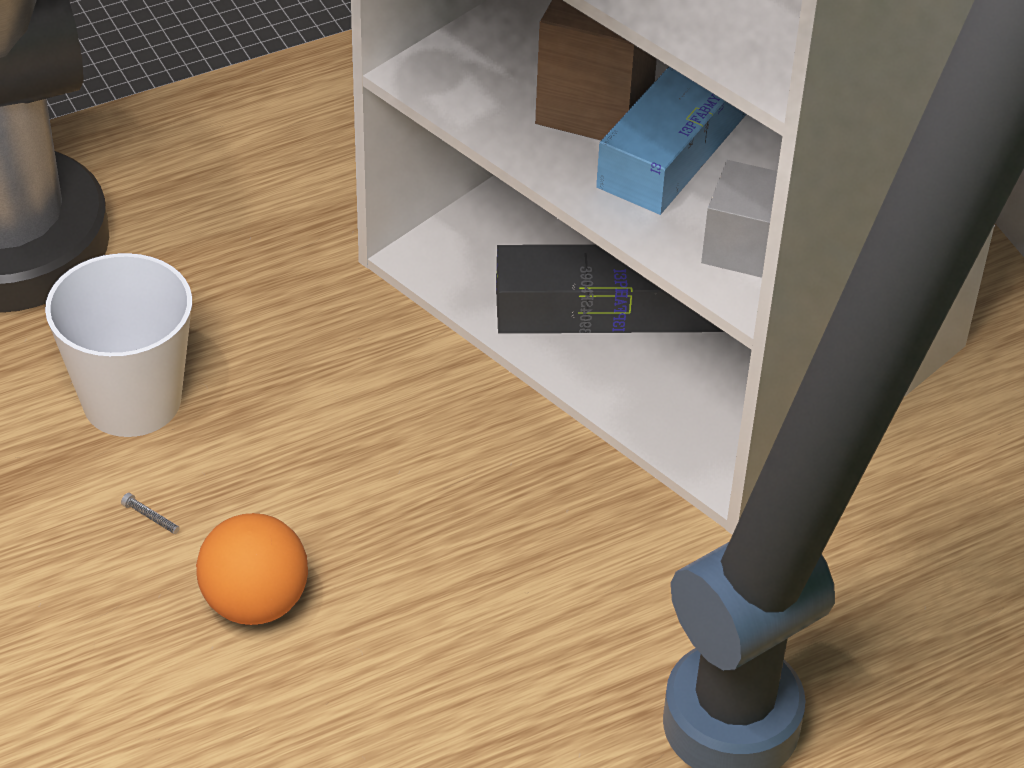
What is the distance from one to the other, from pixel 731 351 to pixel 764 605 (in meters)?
0.356

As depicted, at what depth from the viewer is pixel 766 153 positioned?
1471 millimetres

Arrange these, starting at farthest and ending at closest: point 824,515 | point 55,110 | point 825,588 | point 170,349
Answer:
point 55,110
point 170,349
point 825,588
point 824,515

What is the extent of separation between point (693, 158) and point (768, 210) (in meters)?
0.088

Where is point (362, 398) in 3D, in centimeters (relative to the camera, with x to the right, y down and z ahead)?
(-9.9, 1.0, 155.4)

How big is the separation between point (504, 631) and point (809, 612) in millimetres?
225

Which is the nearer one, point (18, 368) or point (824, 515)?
point (824, 515)

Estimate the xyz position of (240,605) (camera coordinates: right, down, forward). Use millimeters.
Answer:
(-160, 130, 1386)

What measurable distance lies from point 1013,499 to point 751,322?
254 millimetres

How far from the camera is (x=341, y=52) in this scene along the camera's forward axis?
5.900ft

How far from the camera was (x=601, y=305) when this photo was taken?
1569 millimetres

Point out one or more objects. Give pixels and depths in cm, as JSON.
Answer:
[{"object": "ball", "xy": [252, 568], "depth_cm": 137.9}, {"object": "cube", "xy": [739, 219], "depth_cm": 136.8}]

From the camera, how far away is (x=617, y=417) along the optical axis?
1537mm

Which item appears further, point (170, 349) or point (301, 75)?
point (301, 75)

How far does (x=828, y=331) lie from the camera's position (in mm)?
1080

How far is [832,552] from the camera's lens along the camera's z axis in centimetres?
147.6

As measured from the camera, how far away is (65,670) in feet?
4.589

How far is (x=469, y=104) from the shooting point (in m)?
1.496
